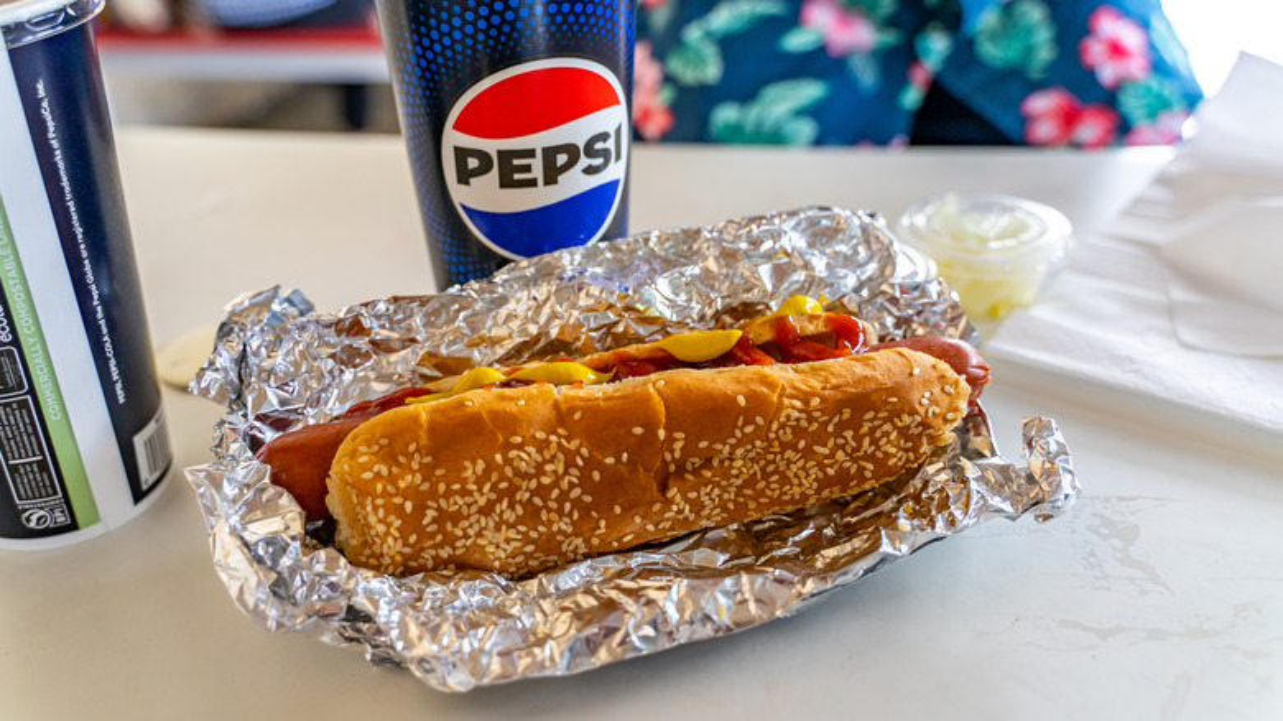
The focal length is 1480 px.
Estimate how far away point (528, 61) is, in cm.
40.2
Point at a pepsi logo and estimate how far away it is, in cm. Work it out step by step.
Location: (538, 155)
Opposite edges: (486, 244), (594, 63)
Size in the image = √((594 - 486)² + (244 - 63)²) = 211 px
Physical size ≈ 6.0 cm
Distance = focal length · physical size / size in the image = 1480 · 6.0 / 211 = 42.1 cm
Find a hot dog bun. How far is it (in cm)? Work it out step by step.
Location: (629, 458)
Opposite edges: (333, 507), (964, 404)
Size in the image = √((964 - 333)² + (507 - 404)²) = 639 px
Physical size ≈ 16.8 cm
Distance = focal length · physical size / size in the image = 1480 · 16.8 / 639 = 38.9 cm
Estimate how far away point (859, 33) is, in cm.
69.7
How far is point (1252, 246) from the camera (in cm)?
51.0
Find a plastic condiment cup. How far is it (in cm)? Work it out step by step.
Location: (989, 247)
Opposite edges: (900, 226), (1061, 264)
Size in the image = √((1061 - 900)² + (264 - 226)²) = 165 px
Physical size ≈ 5.7 cm
Distance = focal length · physical size / size in the image = 1480 · 5.7 / 165 = 51.1 cm
